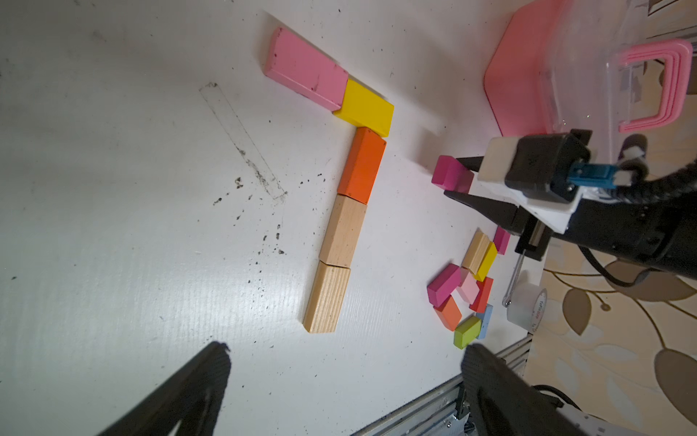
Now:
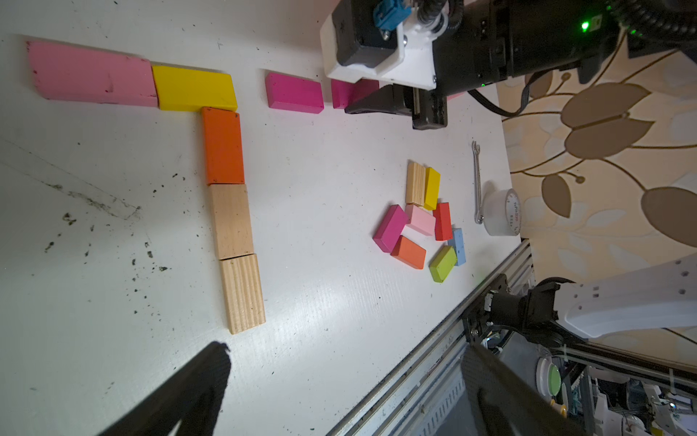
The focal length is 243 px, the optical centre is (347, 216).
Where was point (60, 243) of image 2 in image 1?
[225, 202]
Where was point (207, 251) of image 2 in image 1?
[314, 249]
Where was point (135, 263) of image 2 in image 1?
[265, 240]
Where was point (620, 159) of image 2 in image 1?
[652, 308]
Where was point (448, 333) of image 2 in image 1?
[444, 395]
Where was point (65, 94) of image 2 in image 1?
[283, 79]
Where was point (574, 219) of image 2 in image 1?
[584, 339]
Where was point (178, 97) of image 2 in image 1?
[354, 112]
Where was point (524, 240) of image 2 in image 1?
[529, 334]
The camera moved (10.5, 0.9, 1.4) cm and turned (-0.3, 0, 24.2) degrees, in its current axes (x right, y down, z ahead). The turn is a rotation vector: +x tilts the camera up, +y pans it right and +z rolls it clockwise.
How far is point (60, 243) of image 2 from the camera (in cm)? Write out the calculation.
In image 1: (225, 202)
Lens distortion: small
Without the rotation = (225, 202) rotated by (0.3, 0, -24.2) degrees = (230, 252)
Shift in x = 230 - 60 = 170 px
Pixels from centre = 230 - 347 = -117 px
Depth = (focal length * move right - pixels from centre * move ahead) / shift = (243 * 10.5 - (-117) * 1.4) / 170 = (2551.5 - (-163.8)) / 170 = 2715.3 / 170 = 16.0 cm
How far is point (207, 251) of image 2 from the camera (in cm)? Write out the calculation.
In image 1: (314, 249)
Lens distortion: small
Without the rotation = (314, 249) rotated by (0.3, 0, -24.2) degrees = (330, 258)
Shift in x = 330 - 207 = 123 px
Pixels from centre = 330 - 347 = -17 px
Depth = (focal length * move right - pixels from centre * move ahead) / shift = (243 * 10.5 - (-17) * 1.4) / 123 = (2551.5 - (-23.8)) / 123 = 2575.3 / 123 = 20.9 cm
